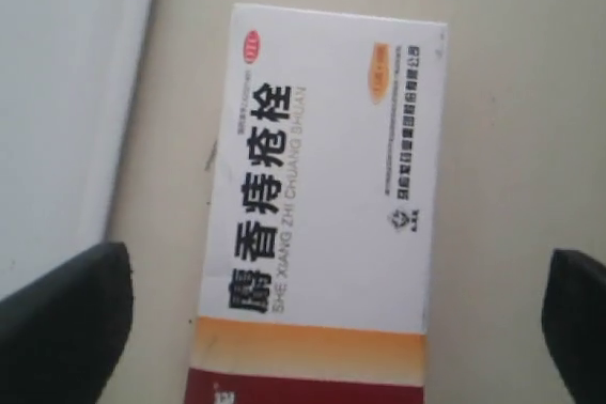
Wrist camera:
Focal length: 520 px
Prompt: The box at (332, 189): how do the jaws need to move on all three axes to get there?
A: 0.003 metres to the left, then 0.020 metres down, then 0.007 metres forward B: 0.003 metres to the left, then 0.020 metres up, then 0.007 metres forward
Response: B: 0.003 metres to the left, then 0.020 metres up, then 0.007 metres forward

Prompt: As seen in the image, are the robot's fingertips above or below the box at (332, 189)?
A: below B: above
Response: A: below

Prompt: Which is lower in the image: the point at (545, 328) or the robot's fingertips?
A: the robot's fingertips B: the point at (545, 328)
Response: B: the point at (545, 328)

